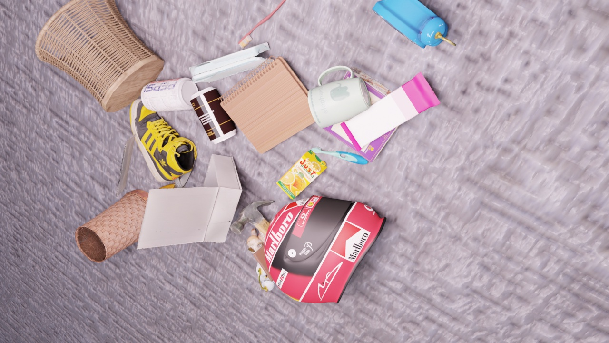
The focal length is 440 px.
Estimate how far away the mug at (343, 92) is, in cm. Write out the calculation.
Edges: (308, 105), (365, 83)
Real span ≈ 11.9 cm
Span in pixels = √((365 − 308)² + (105 − 83)²) = 61 px
Depth = focal length × real span ÷ span in pixels = 440 × 11.9 ÷ 61 = 85.8 cm
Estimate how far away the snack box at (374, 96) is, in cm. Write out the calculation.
Edges: (354, 68), (370, 162)
Real span ≈ 20.0 cm
Span in pixels = √((370 − 354)² + (162 − 68)²) = 95 px
Depth = focal length × real span ÷ span in pixels = 440 × 20.0 ÷ 95 = 92.6 cm
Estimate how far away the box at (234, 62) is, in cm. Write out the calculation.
Edges: (191, 74), (269, 48)
Real span ≈ 18.8 cm
Span in pixels = √((269 − 191)² + (74 − 48)²) = 82 px
Depth = focal length × real span ÷ span in pixels = 440 × 18.8 ÷ 82 = 100.9 cm
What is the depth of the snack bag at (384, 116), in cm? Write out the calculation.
Edges: (349, 139), (431, 87)
Real span ≈ 19.1 cm
Span in pixels = √((431 − 349)² + (139 − 87)²) = 97 px
Depth = focal length × real span ÷ span in pixels = 440 × 19.1 ÷ 97 = 86.6 cm
